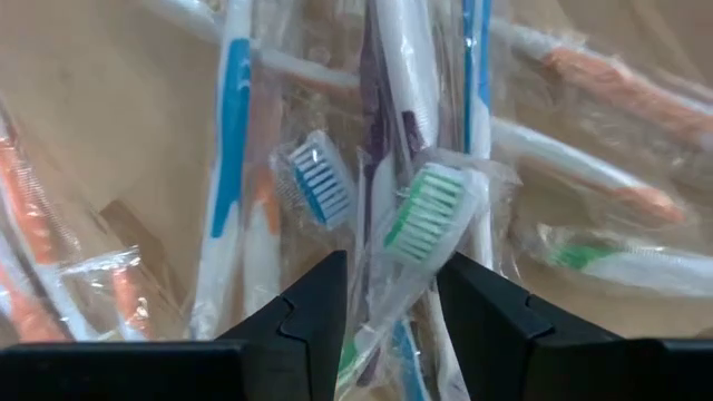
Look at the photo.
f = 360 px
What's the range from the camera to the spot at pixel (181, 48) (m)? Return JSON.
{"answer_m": 0.119}
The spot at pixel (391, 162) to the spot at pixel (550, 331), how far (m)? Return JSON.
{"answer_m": 0.056}
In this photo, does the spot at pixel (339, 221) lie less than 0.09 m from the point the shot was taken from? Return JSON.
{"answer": false}
